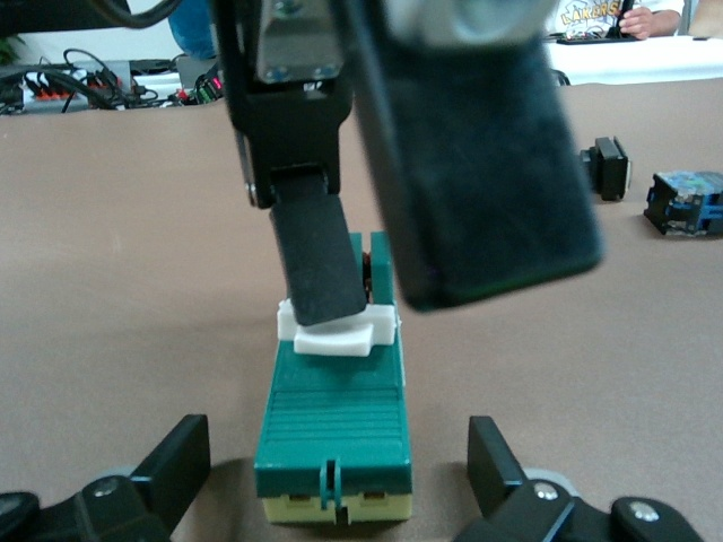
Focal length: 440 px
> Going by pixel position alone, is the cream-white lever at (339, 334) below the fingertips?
no
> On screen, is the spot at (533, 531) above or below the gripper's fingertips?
below
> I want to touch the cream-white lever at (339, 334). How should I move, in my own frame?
right: 0.2 centimeters, then up: 4.5 centimeters, then back: 2.0 centimeters
